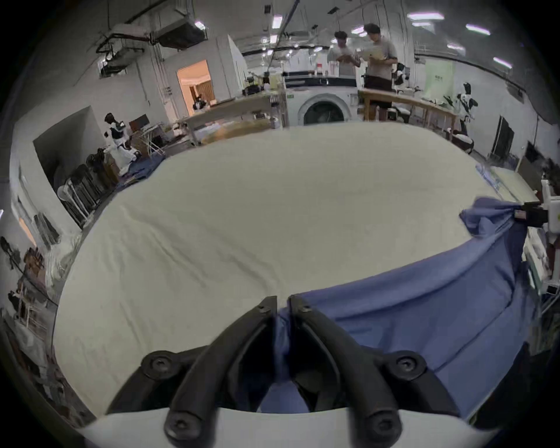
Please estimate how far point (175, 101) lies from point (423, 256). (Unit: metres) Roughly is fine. Around 6.92 metres
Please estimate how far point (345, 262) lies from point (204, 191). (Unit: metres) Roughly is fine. Around 0.39 metres
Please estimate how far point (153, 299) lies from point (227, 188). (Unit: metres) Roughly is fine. Around 0.31 metres
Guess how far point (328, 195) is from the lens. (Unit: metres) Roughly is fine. Around 0.34 metres
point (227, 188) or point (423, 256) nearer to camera Point (423, 256)
